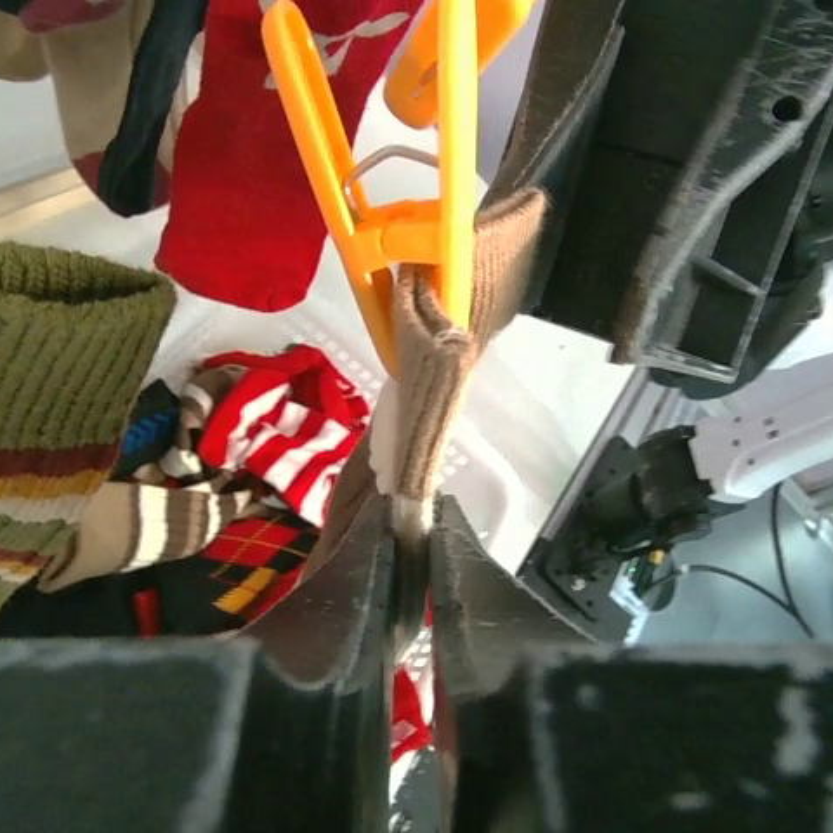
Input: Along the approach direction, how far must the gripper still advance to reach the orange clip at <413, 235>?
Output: 1.6 cm
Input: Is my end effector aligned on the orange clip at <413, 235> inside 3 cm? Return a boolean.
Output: false
